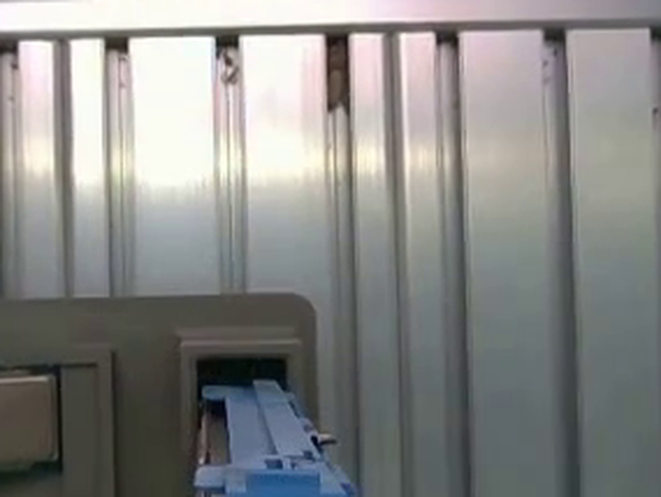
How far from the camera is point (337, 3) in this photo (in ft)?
1.114

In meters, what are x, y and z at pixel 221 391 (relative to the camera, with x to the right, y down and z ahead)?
(-0.030, 0.038, 0.246)

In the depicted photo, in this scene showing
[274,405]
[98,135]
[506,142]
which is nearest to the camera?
[274,405]

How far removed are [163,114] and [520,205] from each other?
13.5 centimetres

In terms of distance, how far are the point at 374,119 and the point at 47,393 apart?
152 mm

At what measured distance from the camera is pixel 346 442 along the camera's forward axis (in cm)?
33.6

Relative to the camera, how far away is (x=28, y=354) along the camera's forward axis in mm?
309

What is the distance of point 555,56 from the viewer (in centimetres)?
35.6

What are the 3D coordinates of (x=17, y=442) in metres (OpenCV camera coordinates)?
(-0.106, 0.066, 0.302)

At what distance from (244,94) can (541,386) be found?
15.2 cm

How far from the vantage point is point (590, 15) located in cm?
35.2

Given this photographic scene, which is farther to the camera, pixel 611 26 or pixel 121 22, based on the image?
pixel 611 26

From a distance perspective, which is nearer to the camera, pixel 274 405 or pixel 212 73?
pixel 274 405

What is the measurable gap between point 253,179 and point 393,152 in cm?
5.2

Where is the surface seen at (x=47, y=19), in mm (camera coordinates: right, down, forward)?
(-103, -83, 324)

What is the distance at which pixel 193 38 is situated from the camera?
33.3cm

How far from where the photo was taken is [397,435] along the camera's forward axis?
1.112ft

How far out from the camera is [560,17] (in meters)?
0.351

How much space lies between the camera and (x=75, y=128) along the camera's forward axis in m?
0.325

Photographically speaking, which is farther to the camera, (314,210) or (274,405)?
(314,210)

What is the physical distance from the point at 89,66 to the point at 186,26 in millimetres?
38

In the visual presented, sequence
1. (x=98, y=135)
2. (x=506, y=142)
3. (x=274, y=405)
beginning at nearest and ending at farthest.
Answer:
(x=274, y=405)
(x=98, y=135)
(x=506, y=142)

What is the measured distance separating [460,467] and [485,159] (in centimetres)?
11.3
